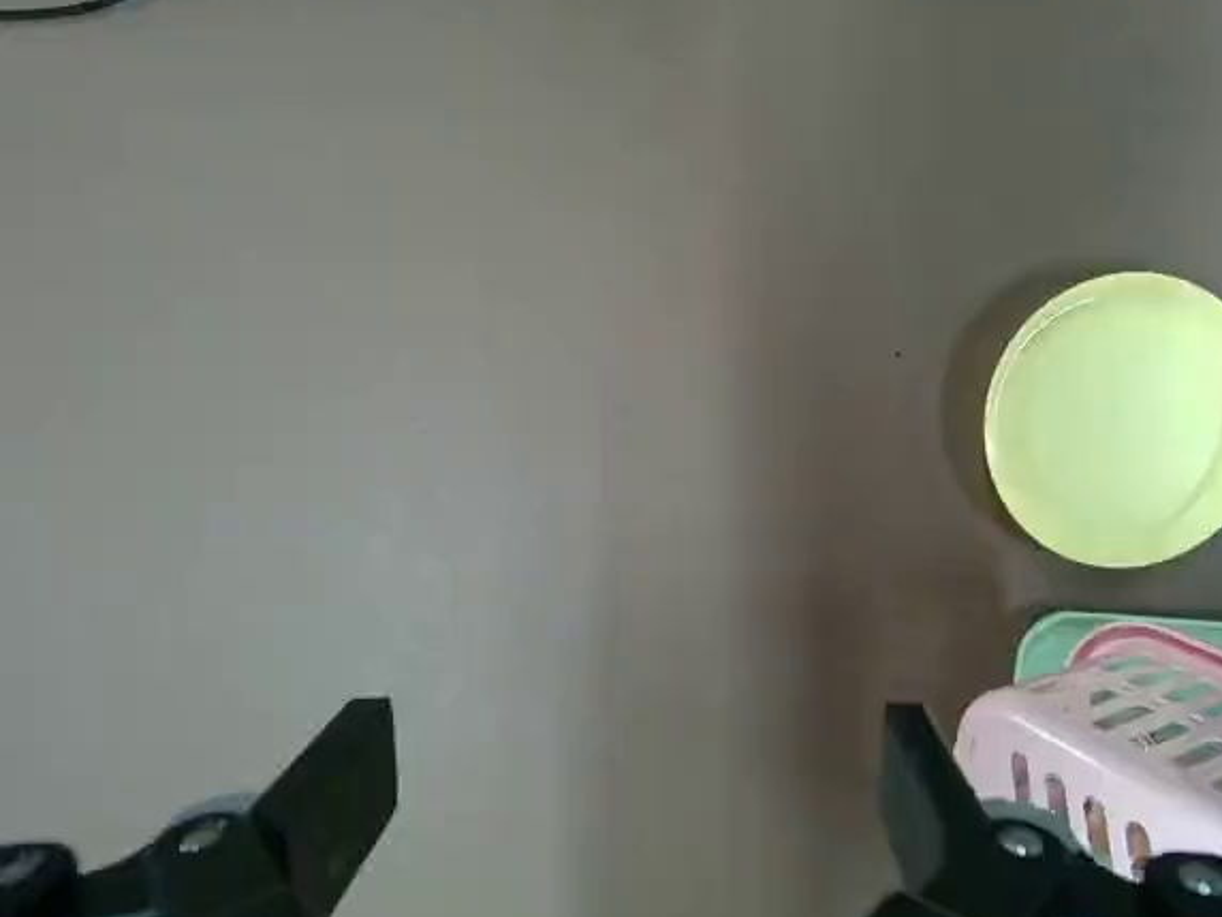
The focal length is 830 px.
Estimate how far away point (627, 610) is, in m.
0.533
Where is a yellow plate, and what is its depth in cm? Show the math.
Position in the image: (1126, 424)
Opposite edges: (1129, 274), (1129, 565)
Span in pixels = 565 - 274 = 291 px
Real span ~ 18.4 cm
Depth = focal length * real span / span in pixels = 830 * 18.4 / 291 = 52.5 cm
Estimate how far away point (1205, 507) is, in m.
0.529
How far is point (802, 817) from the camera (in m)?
0.552
